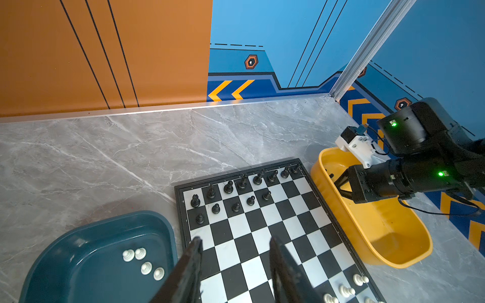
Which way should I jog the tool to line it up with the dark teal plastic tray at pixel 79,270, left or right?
left
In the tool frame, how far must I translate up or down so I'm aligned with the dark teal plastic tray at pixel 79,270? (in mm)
180 down
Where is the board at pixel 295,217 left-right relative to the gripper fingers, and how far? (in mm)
127 right
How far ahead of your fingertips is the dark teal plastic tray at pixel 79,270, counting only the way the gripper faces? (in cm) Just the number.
9.2
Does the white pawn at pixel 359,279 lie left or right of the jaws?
right
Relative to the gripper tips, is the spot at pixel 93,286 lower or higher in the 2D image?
lower
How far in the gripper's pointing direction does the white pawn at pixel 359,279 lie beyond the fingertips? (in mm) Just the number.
109
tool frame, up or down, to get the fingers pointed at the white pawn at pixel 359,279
down
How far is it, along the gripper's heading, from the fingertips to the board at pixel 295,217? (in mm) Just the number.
194
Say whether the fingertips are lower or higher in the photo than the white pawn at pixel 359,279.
higher
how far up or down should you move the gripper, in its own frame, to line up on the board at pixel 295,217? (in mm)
192 down
